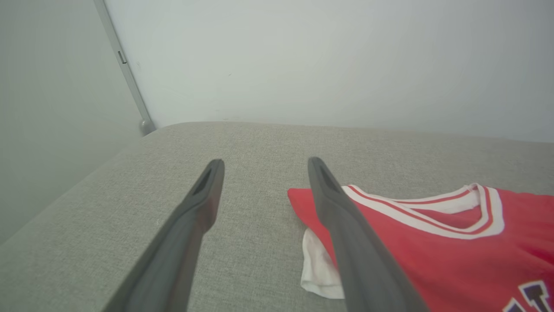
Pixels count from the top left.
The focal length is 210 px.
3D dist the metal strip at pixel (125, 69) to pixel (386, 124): 77.6 cm
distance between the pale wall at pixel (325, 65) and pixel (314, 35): 7.2 cm
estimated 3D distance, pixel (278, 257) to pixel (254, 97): 49.5 cm
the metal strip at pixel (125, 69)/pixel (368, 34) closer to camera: pixel (368, 34)
